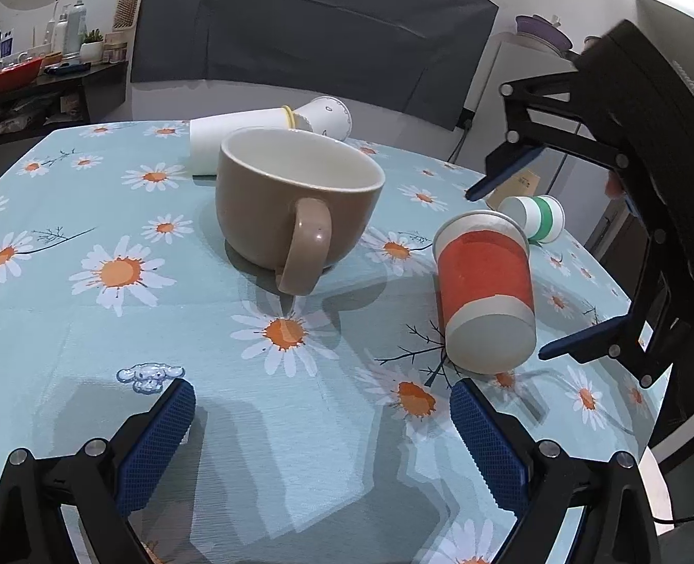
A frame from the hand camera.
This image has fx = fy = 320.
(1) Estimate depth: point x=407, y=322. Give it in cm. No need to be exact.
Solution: 20 cm.
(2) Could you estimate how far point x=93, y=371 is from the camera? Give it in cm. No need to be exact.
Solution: 10 cm.
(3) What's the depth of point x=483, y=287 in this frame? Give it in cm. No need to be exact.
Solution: 16 cm.
